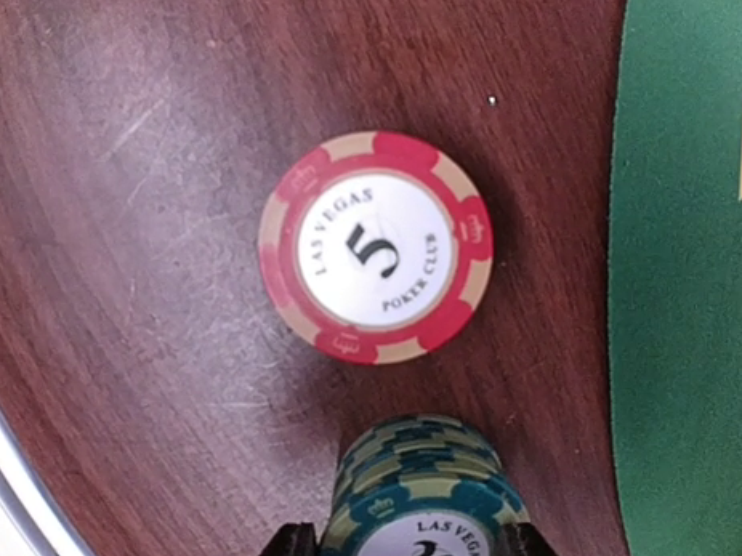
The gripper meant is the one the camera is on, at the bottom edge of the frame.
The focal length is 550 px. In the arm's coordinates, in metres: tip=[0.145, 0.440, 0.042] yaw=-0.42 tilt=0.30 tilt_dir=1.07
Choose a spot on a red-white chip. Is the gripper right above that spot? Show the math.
Red-white chip: at (375, 229)
Going straight down, the gripper lands at: (407, 553)
Gap right in the image ≈ -0.004 m
Gap up in the image ≈ 0.061 m
Image right, in the arm's axes = (cos(yaw), sin(yaw)) = (cos(-0.42), sin(-0.42)) = (0.913, -0.408)
Image up, in the arm's axes = (-sin(yaw), cos(yaw)) = (0.408, 0.913)
Move = gap right × image right + gap up × image up = -0.004 × (0.913, -0.408) + 0.061 × (0.408, 0.913) = (0.021, 0.057) m
New position = tip + move = (0.145, 0.440) + (0.021, 0.057) = (0.166, 0.497) m
Distance to move = √(0.021² + 0.057²) = 0.061 m
Lined up (within 0.02 m)? 0.061 ≥ 0.02, so no
